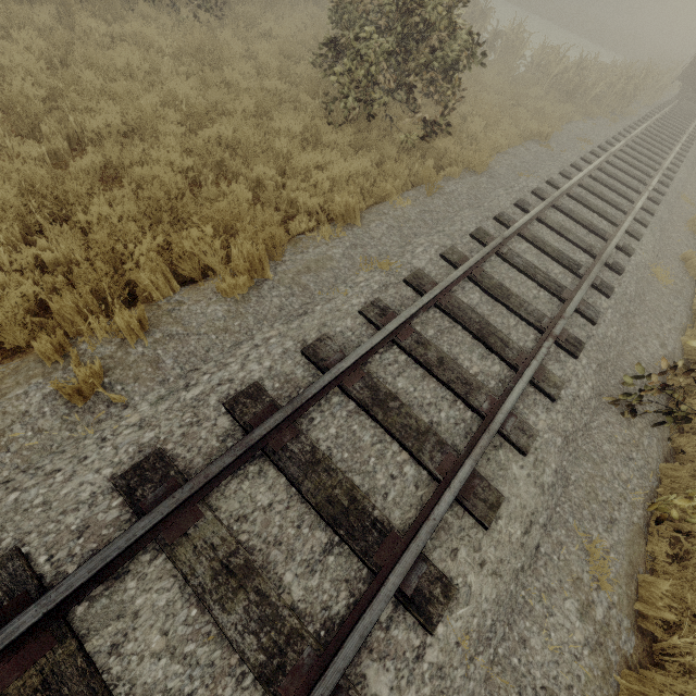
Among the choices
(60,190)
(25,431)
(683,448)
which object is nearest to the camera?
(25,431)

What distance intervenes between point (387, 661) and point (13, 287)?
16.7 feet

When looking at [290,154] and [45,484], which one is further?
[290,154]

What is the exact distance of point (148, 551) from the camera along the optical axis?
2498 mm

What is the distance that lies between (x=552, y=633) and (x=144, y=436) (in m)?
3.88

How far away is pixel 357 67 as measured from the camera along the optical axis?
23.6ft

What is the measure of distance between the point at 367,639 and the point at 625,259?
328 inches

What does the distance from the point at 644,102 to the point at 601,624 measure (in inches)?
1024

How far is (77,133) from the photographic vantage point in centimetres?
577

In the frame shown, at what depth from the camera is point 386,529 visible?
2.94 metres

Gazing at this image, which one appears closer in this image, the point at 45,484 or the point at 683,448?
the point at 45,484

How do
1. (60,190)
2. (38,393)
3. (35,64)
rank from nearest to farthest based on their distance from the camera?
(38,393)
(60,190)
(35,64)

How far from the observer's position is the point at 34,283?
4.07 m

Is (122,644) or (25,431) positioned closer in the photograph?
(122,644)

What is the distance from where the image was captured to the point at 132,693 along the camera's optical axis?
82.3 inches

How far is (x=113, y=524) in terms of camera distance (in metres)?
2.54

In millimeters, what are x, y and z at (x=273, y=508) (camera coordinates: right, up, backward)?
(-613, -1321, -2865)

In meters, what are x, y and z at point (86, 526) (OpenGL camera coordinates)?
(-1.87, -1.28, -2.48)

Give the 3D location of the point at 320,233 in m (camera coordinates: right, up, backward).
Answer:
(-0.44, 1.80, -5.46)

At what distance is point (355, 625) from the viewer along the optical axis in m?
2.37

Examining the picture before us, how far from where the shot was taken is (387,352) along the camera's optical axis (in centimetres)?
412

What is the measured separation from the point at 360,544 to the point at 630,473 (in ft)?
12.0

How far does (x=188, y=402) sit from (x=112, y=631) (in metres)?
1.63
